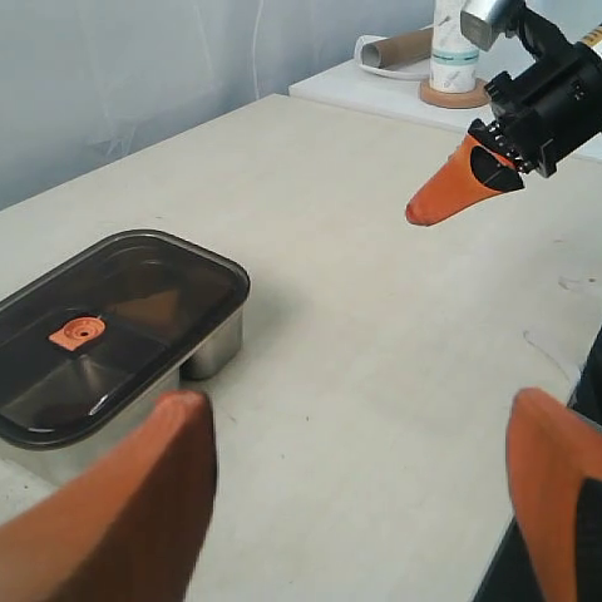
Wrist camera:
Operator: Measure the sideways offset of the lid from the jaws. Answer in inches. No need to be exact. Reply in plain English.
Robot: Looks like 9 inches to the left.
Operator: How far forward is the lid, measured from the fingertips along where the gripper points, in inches? No need to be exact. Reply in plain English.
Robot: 12 inches ahead.
